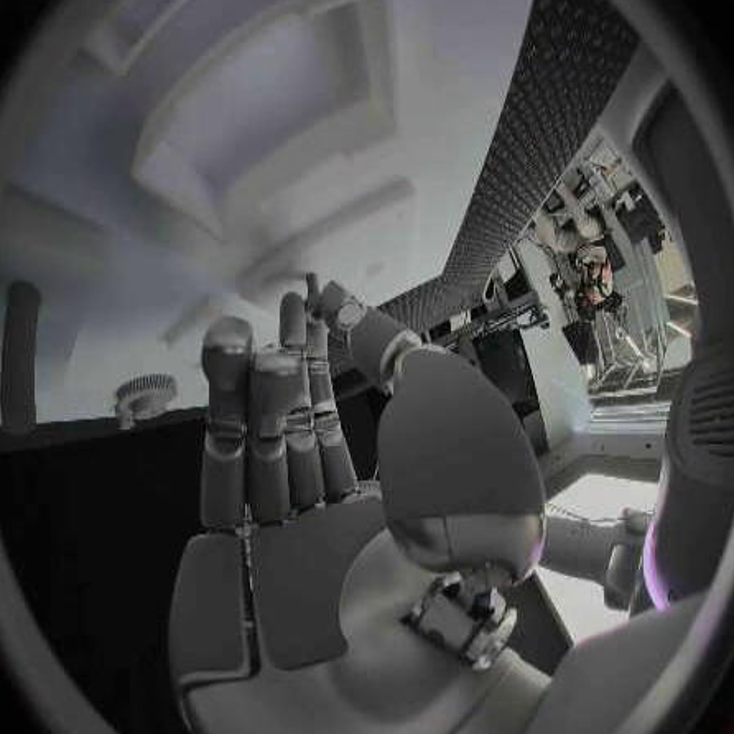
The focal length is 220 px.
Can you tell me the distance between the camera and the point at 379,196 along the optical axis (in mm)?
102

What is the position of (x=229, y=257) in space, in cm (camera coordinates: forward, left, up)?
(9.3, 6.8, 4.4)

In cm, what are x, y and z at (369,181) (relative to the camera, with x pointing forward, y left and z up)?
(9.3, -0.2, 7.1)

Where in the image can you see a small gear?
[142, 394]

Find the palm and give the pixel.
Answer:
(301, 522)

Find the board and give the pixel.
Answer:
(269, 125)

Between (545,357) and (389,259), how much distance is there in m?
3.527

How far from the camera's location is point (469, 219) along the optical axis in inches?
6.78

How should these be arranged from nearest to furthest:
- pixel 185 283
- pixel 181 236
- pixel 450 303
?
pixel 181 236
pixel 185 283
pixel 450 303

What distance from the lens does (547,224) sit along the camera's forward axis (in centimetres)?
161.3

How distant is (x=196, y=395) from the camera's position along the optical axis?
0.239m

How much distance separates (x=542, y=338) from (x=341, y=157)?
351.6 centimetres

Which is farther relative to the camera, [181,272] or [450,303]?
[450,303]

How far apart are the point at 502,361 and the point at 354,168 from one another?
1212 millimetres

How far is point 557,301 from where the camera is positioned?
2187mm

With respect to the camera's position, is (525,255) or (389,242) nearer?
(389,242)

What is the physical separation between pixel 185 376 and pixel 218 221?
16.8 cm

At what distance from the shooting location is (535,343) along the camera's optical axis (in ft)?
8.800

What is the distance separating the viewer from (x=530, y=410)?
308.0cm

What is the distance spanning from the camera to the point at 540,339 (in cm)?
259.8

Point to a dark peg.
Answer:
[23,329]
